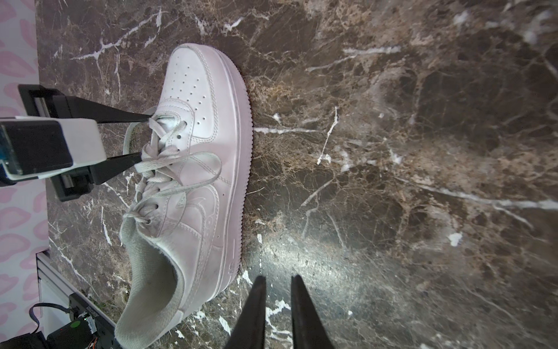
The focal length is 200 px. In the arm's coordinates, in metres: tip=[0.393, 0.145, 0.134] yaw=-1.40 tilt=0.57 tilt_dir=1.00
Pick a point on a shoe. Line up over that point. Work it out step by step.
Shoe: pixel (196, 169)
Spot straight below the gripper: (326, 215)
Error right in the picture ≈ -0.113 m
Error up in the picture ≈ 0.047 m
Picture right, in the arm's axes = (cos(yaw), sin(yaw)) = (cos(-1.40), sin(-1.40)) = (0.170, -0.985)
Picture up, in the arm's axes = (-sin(yaw), cos(yaw)) = (0.985, 0.170)
Move = error right · picture right + error up · picture up = -0.113 · (0.170, -0.985) + 0.047 · (0.985, 0.170) = (0.027, 0.119) m
Target = tip + move = (0.393, 0.145) + (0.027, 0.119) = (0.420, 0.264) m
Length of the move = √(0.027² + 0.119²) = 0.122 m
Lined up before moving (within 0.02 m)? 0.122 ≥ 0.02, so no
